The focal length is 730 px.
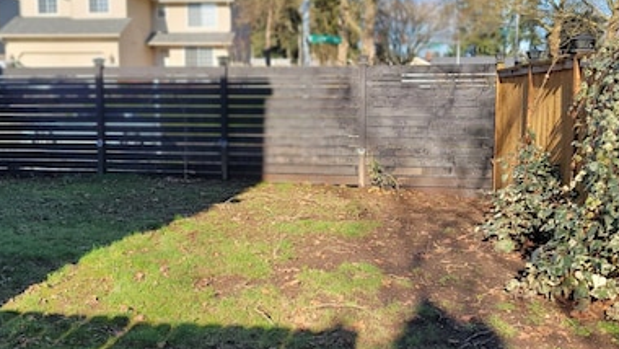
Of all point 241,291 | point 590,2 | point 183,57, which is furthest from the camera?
point 183,57

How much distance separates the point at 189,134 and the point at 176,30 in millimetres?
29392

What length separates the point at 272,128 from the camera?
1069 centimetres

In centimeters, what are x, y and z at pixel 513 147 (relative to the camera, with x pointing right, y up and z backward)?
(232, 30, -846)

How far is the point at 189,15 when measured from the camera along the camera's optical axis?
38.8 metres

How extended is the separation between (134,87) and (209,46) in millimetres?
27043

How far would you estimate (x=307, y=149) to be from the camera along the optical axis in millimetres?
10593

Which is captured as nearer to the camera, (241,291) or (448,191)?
(241,291)

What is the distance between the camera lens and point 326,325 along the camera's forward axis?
15.6 ft

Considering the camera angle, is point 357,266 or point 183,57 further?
point 183,57

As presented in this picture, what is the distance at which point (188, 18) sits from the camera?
127ft

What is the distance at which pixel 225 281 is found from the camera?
557cm

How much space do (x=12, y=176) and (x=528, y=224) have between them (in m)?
8.13

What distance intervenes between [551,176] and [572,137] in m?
0.49

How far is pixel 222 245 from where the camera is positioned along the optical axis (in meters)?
6.54

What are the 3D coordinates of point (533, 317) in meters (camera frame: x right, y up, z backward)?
(1.48, -0.95, -4.89)

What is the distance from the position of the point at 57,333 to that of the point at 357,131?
644 centimetres

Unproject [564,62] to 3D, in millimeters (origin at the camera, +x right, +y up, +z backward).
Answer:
(2130, 930, -6279)

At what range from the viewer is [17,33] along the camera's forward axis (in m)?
33.8

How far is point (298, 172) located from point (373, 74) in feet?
5.77

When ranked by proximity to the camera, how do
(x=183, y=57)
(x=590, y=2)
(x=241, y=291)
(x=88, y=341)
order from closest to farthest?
(x=88, y=341) → (x=241, y=291) → (x=590, y=2) → (x=183, y=57)

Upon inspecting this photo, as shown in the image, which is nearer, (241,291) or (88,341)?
(88,341)

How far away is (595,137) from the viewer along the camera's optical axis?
4.86 meters
